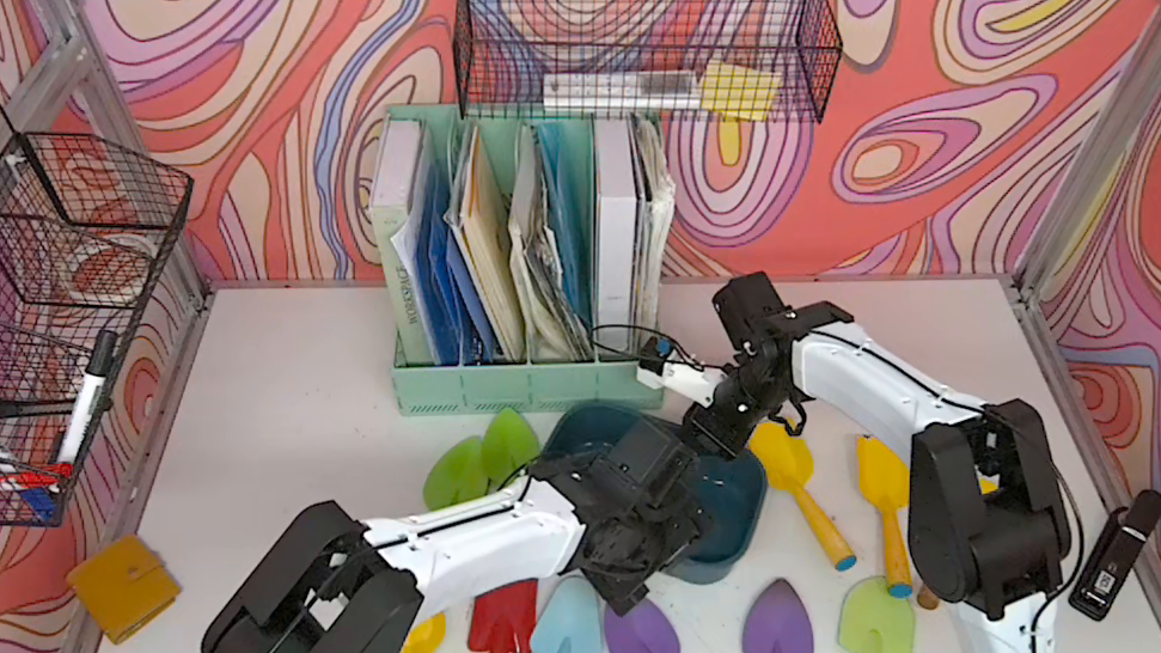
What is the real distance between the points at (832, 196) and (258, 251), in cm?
79.2
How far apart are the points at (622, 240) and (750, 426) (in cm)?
25.4
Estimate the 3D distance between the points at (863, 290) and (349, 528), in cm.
93.1
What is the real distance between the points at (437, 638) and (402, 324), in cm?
37.0
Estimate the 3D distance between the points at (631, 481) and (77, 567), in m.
0.64
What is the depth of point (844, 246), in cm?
123.4
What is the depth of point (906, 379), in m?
0.67
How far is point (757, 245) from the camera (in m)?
1.23
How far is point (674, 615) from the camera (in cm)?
92.5
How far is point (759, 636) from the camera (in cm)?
90.5
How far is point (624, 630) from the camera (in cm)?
90.9
